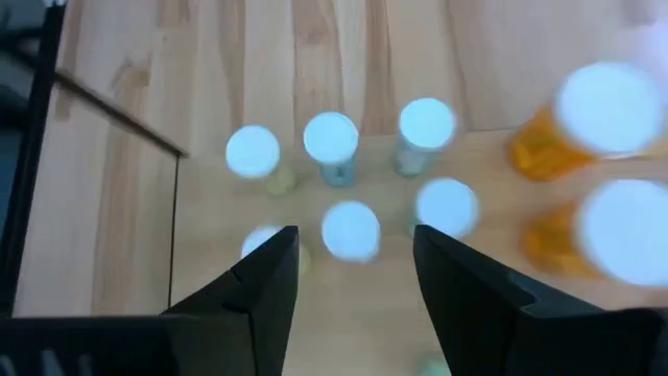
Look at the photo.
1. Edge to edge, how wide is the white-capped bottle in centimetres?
2.7 centimeters.
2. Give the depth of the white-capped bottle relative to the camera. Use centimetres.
15.4 centimeters.
